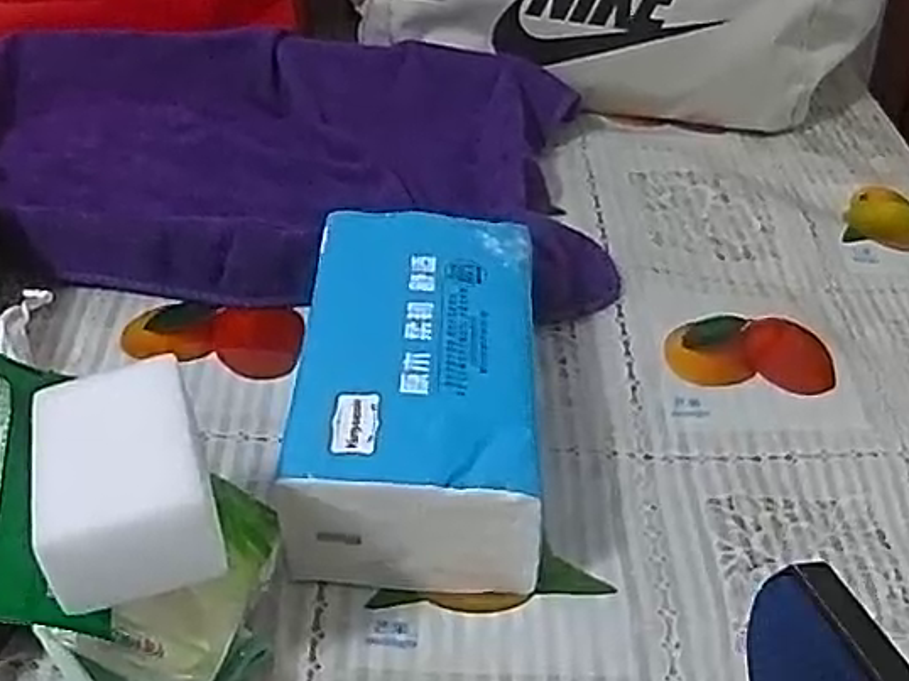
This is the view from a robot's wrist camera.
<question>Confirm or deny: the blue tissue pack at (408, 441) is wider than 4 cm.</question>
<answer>Yes</answer>
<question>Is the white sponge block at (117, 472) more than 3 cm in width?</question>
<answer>Yes</answer>
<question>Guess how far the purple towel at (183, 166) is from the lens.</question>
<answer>About 58 cm</answer>
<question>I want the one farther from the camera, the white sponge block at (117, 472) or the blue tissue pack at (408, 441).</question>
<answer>The blue tissue pack</answer>
